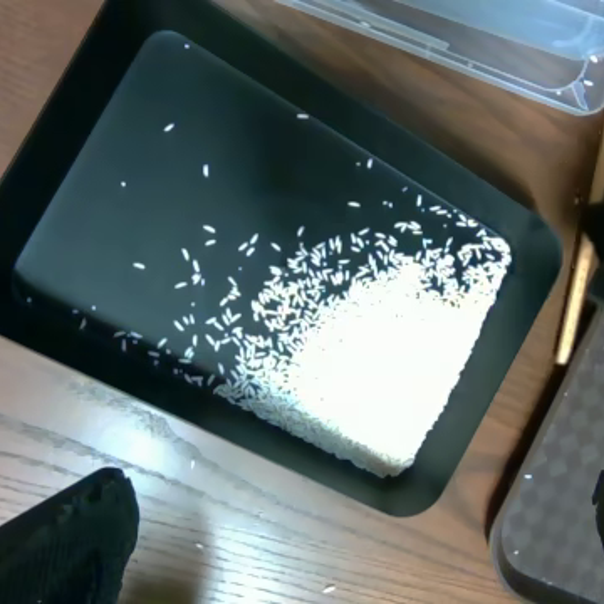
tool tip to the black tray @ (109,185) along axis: 222 mm
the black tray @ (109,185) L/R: Left
